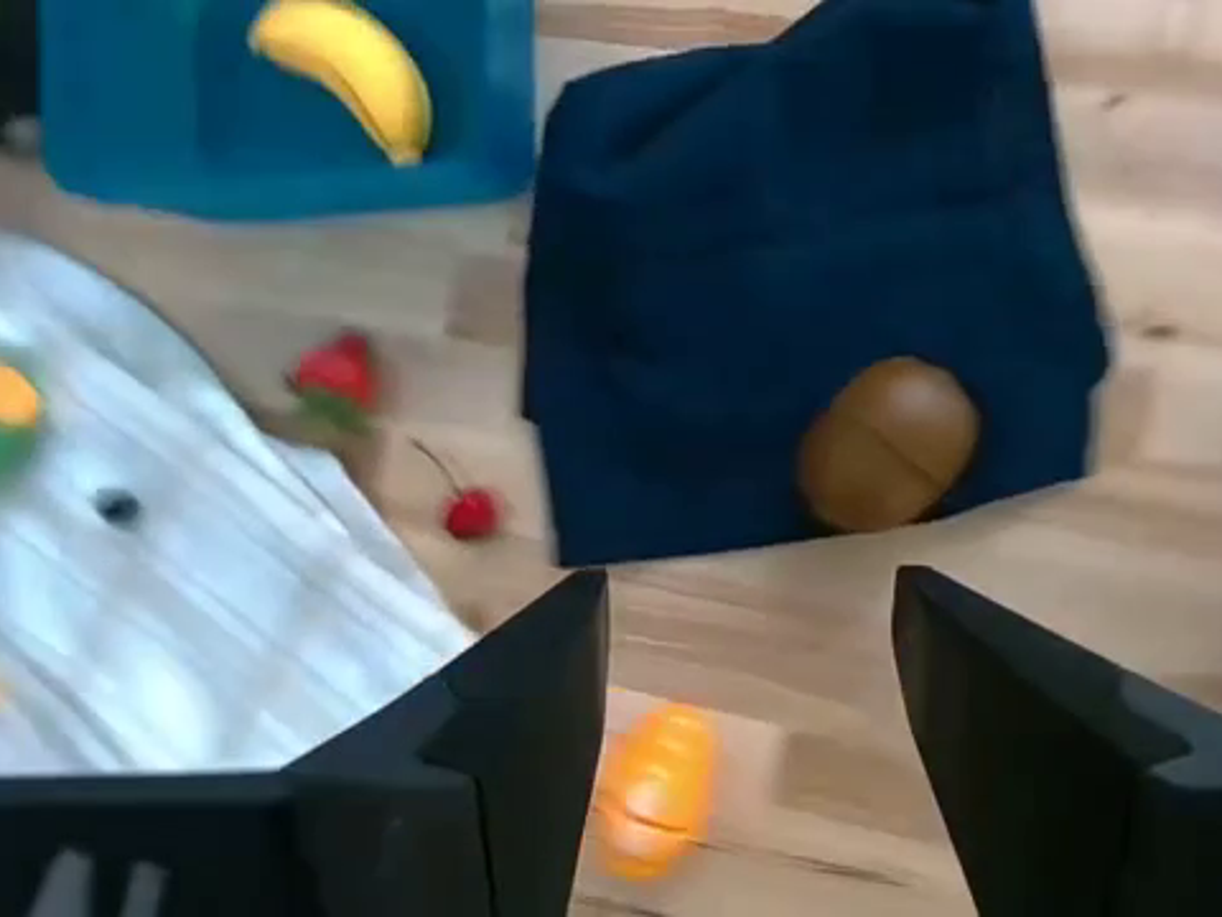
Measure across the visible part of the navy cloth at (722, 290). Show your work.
Physical size ~ 21.8 cm
Edge pixels: (524, 330), (1068, 221)
Apparent size = sqrt((1068 - 524)**2 + (330 - 221)**2) = 555 px
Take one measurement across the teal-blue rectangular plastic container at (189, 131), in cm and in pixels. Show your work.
Physical size ~ 19.0 cm
Edge pixels: (42, 109), (533, 109)
Apparent size = 533 - 42 = 491 px
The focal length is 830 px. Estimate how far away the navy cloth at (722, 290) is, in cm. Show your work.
Depth = focal length * physical size / apparent size = 830 * 21.8 / 555 = 32.6 cm
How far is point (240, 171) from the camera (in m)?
0.380
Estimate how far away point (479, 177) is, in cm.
31.3
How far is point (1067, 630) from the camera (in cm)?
31.8
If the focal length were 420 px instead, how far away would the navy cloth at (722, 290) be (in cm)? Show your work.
Depth = focal length * physical size / apparent size = 420 * 21.8 / 555 = 16.5 cm
